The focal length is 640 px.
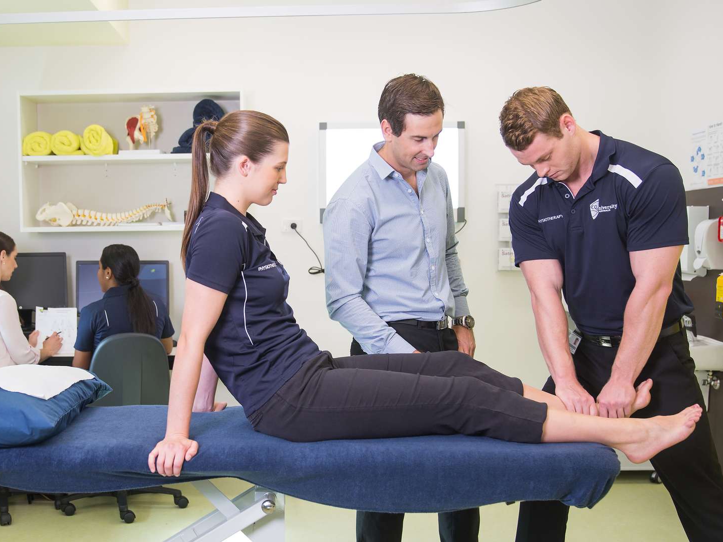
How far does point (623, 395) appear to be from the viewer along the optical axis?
1.48 meters

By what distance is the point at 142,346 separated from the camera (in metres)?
2.63

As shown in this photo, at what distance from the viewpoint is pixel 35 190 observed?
11.3 feet

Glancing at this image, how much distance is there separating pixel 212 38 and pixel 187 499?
2.29m

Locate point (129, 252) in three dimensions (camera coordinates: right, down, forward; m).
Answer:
(-1.03, -0.08, 2.90)

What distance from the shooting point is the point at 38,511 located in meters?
2.87

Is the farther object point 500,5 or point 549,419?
point 500,5

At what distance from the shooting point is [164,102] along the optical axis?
341cm

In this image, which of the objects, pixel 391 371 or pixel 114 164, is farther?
pixel 114 164

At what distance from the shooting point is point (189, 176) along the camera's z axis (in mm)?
3459

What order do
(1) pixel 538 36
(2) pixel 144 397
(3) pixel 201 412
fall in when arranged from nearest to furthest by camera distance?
(3) pixel 201 412 → (2) pixel 144 397 → (1) pixel 538 36

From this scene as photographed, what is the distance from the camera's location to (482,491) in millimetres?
1251

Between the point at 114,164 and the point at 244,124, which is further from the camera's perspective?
the point at 114,164

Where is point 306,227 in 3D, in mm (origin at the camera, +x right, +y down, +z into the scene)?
(-291, -232, 3396)

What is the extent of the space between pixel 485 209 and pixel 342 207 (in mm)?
1831

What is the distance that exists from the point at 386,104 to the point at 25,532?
232 centimetres

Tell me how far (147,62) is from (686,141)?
2751 mm

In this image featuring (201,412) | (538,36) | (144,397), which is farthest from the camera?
(538,36)

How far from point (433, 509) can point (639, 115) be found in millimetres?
2774

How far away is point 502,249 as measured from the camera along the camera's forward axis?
334cm

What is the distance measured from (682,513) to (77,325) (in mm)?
2807

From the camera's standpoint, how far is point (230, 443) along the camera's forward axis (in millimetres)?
1323

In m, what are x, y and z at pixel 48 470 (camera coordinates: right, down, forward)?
(-0.64, 0.41, 1.34)
